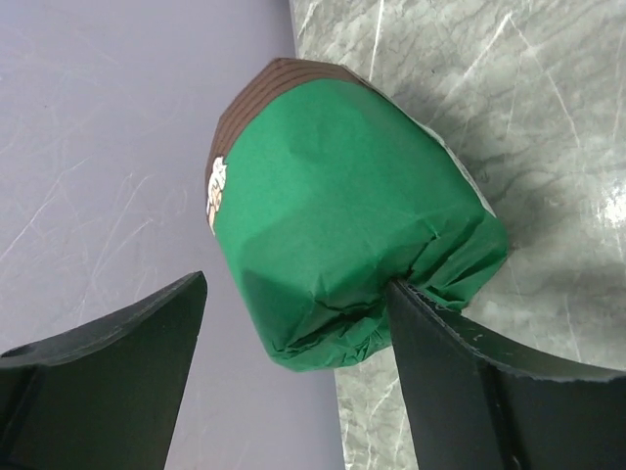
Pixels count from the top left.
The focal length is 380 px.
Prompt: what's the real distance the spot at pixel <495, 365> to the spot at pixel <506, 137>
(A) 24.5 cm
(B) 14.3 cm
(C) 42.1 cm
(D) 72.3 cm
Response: B

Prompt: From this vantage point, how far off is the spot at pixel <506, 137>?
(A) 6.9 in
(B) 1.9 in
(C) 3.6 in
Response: A

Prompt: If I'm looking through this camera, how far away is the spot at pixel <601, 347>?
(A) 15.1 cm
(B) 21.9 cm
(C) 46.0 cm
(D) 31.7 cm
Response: A

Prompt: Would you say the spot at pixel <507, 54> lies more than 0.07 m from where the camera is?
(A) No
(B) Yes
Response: B

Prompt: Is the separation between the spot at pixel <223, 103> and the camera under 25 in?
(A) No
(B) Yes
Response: B

